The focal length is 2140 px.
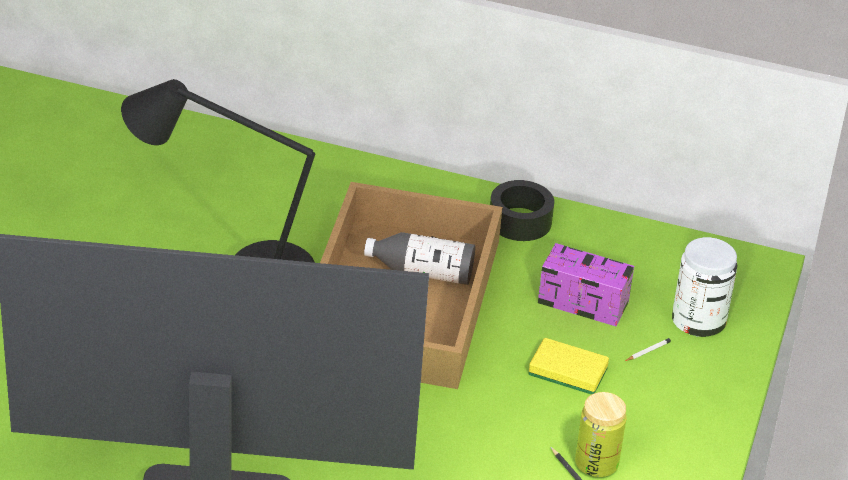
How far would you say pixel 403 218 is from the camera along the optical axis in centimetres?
362.6

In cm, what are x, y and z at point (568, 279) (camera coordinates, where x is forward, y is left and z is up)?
(345.8, -23.3, -6.4)

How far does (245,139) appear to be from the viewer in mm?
3819

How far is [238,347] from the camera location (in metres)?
2.89

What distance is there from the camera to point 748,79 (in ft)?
11.82

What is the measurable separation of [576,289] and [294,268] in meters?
0.79

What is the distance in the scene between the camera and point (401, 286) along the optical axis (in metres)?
2.80

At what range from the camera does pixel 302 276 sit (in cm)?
280.5

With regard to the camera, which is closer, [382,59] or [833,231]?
[382,59]

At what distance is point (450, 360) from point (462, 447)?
14.5 cm

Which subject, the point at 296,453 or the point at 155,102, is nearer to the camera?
the point at 296,453

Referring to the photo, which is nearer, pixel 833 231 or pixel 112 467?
pixel 112 467

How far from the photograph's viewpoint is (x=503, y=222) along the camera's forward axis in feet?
11.90

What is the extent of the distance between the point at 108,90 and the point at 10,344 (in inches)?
47.57

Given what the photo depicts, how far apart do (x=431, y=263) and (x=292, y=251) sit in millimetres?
237

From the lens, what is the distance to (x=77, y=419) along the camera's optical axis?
299.6 cm

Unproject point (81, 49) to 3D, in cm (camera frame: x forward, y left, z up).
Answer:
(400.9, 64.0, 35.6)
